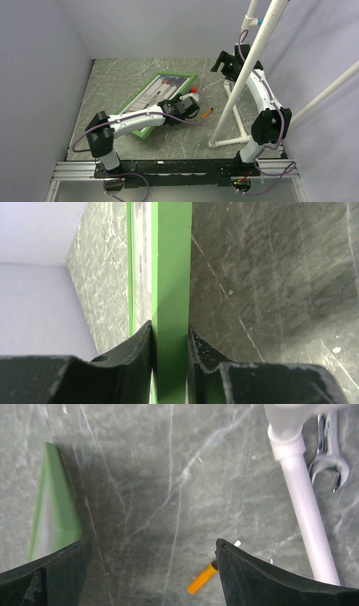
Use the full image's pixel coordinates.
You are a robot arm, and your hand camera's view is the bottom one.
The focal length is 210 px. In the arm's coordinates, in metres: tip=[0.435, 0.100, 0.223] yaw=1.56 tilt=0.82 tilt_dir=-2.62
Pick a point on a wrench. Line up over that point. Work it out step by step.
Wrench: at (331, 453)
Going straight down, the gripper lands at: (222, 506)
Error right in the image ≈ 0.127 m
Error up in the image ≈ 0.072 m
Image right, in the arm's axes = (cos(yaw), sin(yaw)) = (cos(1.56), sin(1.56)) = (0.011, 1.000)
Image up, in the arm's axes = (-sin(yaw), cos(yaw)) = (-1.000, 0.011)
Move = error right · image right + error up · image up = 0.127 · (0.011, 1.000) + 0.072 · (-1.000, 0.011) = (-0.071, 0.128) m
New position = tip + move = (0.435, 0.100) + (-0.071, 0.128) = (0.364, 0.228) m
Distance to move = √((-0.071)² + 0.128²) = 0.146 m
Lined up before the move (within 0.02 m)? 0.146 ≥ 0.02, so no
